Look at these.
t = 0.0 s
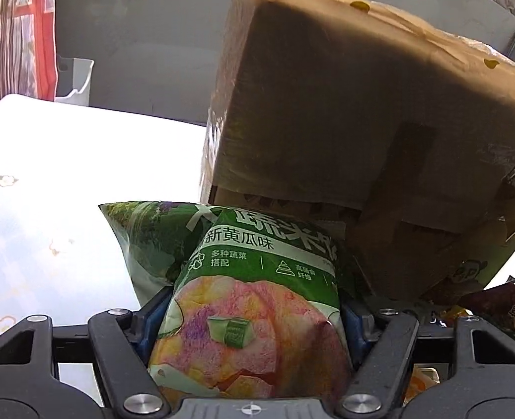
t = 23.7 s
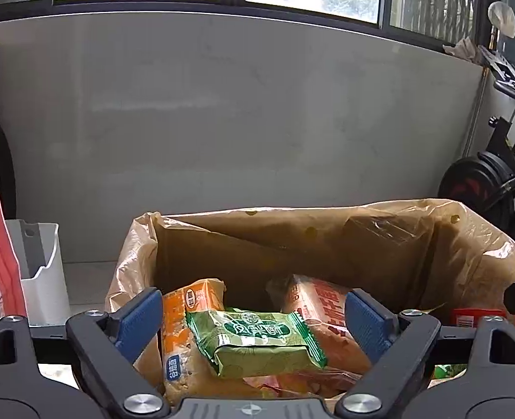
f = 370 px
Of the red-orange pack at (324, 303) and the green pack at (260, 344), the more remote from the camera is the red-orange pack.
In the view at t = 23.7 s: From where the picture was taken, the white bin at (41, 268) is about 0.78 meters away.
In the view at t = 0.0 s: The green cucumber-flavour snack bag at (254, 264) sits 0.11 meters from the camera.
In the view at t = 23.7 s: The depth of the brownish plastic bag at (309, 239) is 0.32 meters.
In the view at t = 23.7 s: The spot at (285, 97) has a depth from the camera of 1.41 meters.
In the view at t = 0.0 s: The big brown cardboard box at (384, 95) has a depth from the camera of 0.19 meters.
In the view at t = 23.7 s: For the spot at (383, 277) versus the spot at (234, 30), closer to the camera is the spot at (383, 277).
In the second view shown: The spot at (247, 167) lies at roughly 1.49 meters from the camera.
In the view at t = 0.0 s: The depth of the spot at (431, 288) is 0.31 meters.
